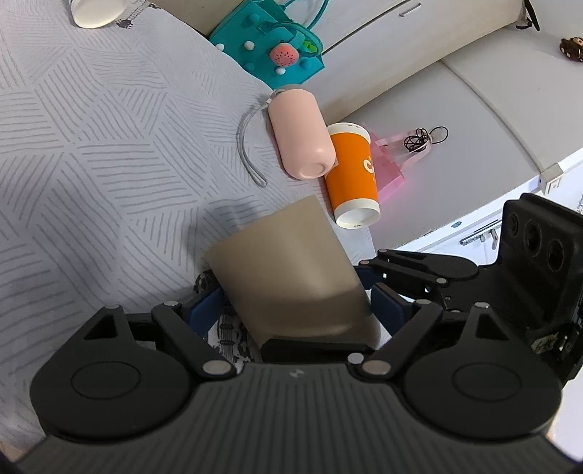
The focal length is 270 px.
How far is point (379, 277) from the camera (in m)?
0.190
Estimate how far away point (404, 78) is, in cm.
99.1
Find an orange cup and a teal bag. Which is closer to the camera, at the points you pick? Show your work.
Orange cup: pixel (351, 183), depth ≈ 33.6 cm
Teal bag: pixel (272, 46), depth ≈ 59.9 cm
Comparison: 33.6 < 59.9
Answer: orange cup
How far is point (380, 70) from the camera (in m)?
0.942
